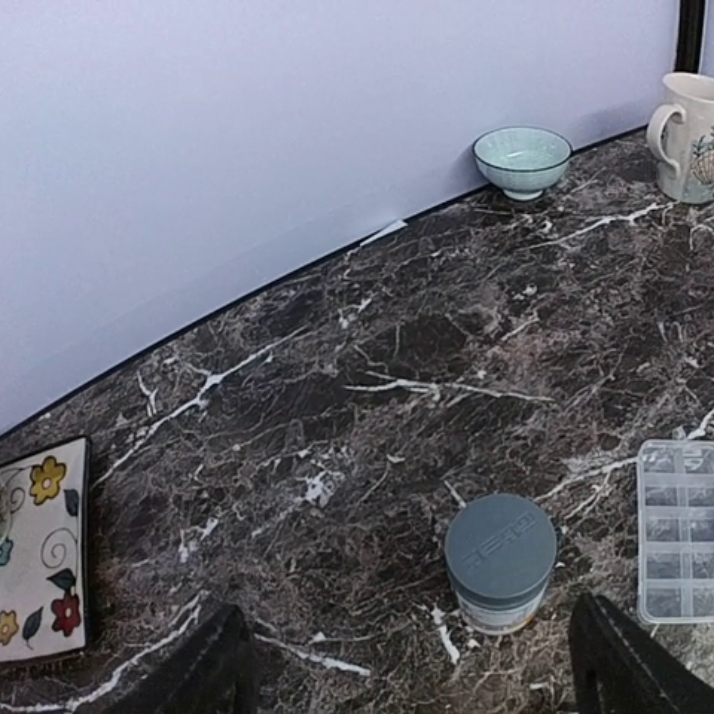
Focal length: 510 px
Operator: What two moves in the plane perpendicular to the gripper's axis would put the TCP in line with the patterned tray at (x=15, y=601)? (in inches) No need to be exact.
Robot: The gripper should go 13 in to the left and 9 in down.
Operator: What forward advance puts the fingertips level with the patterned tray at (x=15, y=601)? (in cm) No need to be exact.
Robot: 14 cm forward.
